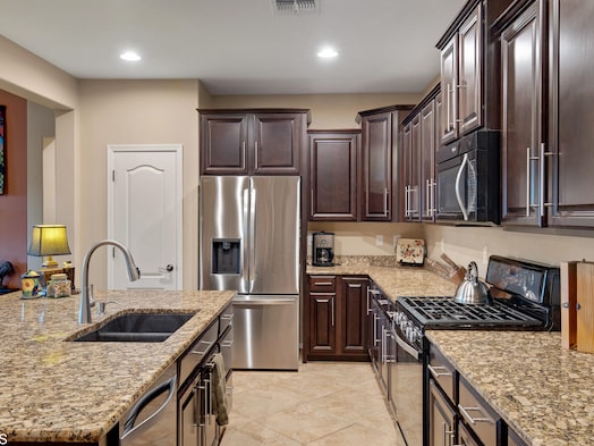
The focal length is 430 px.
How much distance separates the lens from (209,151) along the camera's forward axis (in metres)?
4.17

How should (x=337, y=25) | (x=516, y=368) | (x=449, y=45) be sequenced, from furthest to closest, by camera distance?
(x=337, y=25)
(x=449, y=45)
(x=516, y=368)

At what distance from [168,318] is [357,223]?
2.71m

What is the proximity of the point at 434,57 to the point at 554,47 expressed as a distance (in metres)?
2.30

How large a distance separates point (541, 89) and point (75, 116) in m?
4.12

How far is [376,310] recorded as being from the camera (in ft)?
11.8

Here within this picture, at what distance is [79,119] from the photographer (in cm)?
431

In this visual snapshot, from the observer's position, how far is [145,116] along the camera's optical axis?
428cm

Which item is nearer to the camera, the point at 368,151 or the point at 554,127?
the point at 554,127

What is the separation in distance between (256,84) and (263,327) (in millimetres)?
2439

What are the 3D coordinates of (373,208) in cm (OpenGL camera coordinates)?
(77, 15, -434)

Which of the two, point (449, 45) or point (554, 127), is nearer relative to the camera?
point (554, 127)

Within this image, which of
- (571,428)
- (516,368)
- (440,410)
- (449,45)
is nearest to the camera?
(571,428)

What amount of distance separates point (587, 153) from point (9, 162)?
620cm

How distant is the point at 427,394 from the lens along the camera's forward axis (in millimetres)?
2050

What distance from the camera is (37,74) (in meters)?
3.67

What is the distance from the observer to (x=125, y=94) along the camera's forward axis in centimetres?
429

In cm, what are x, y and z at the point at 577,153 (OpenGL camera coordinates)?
(90, 22, -139)

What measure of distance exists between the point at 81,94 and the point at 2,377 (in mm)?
3671

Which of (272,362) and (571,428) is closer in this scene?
(571,428)

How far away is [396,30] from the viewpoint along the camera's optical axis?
10.2 feet

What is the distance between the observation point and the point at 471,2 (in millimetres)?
2114

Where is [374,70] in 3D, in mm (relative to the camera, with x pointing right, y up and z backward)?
(724, 1418, -4017)
